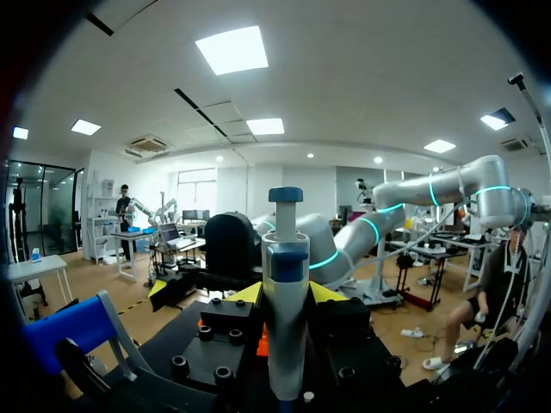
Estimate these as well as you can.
**How far off is point <239, 109> from whoever took this picture?
A) 234 cm
B) 138 cm**
A

**What is the distance between point <239, 109> and point <277, 102>, measured point to point?
A) 230 cm
B) 59 cm
C) 116 cm**
B

**camera to point <277, 102> longer than camera to point <287, 114>?
A) No
B) Yes**
A

**Please compute the straight-line distance between point <287, 114> and point <333, 252>.
A) 276 cm
B) 528 cm**
A

**Is point <333, 252> out past 15 cm from the camera?
A) Yes
B) No**
A

**Would you say point <223, 101> sits under 130 cm away from the camera?
A) Yes
B) No**
B

